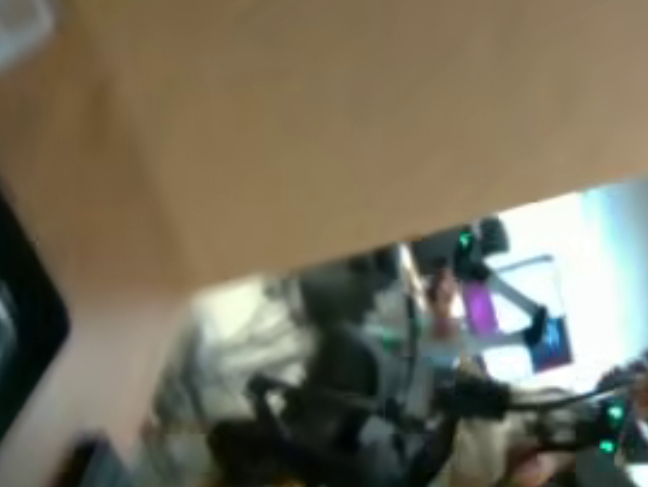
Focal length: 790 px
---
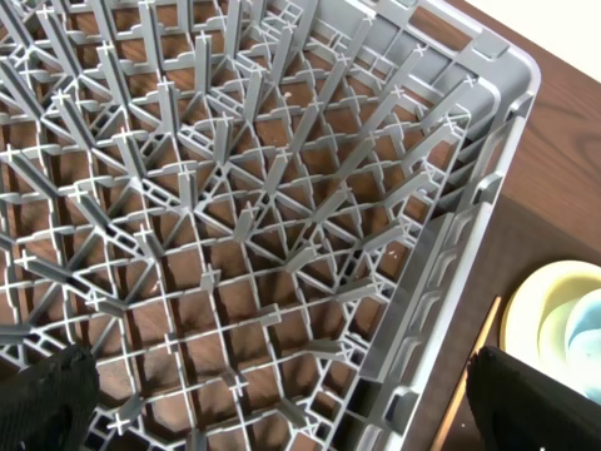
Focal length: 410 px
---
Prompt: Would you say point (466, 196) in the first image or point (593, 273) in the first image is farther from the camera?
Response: point (593, 273) in the first image

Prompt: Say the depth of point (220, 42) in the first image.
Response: 86.1 cm

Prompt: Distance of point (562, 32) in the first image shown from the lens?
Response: 82.3 cm

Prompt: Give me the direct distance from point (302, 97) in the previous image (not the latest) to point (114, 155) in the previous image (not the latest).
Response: 21.1 cm

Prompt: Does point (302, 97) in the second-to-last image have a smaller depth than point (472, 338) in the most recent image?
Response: no

